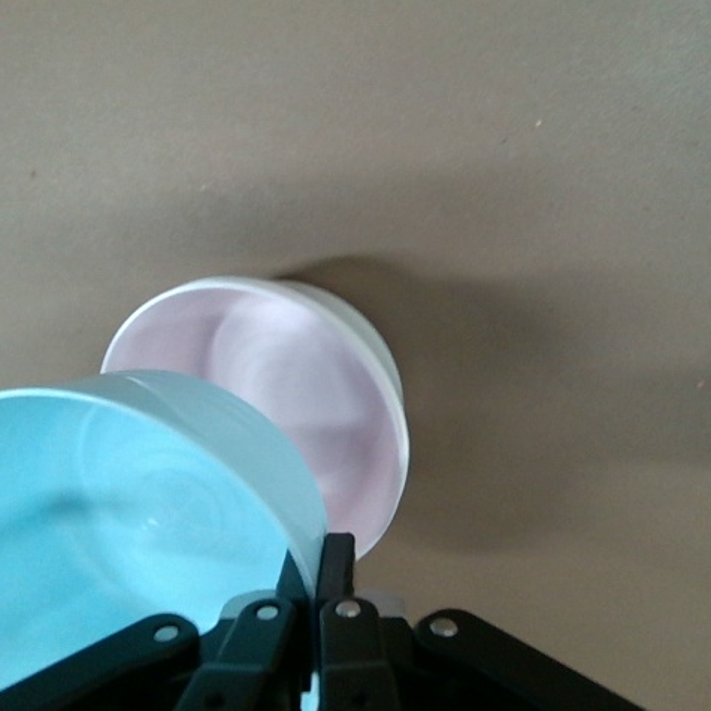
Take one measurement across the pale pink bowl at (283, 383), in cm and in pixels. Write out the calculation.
Real span ≈ 11.2 cm
Opposite edges: (164, 292), (408, 470)
Apparent span = sqrt((408 - 164)^2 + (470 - 292)^2) = 302 px
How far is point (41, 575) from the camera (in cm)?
17.7
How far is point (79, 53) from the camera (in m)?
0.234
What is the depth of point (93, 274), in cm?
26.6
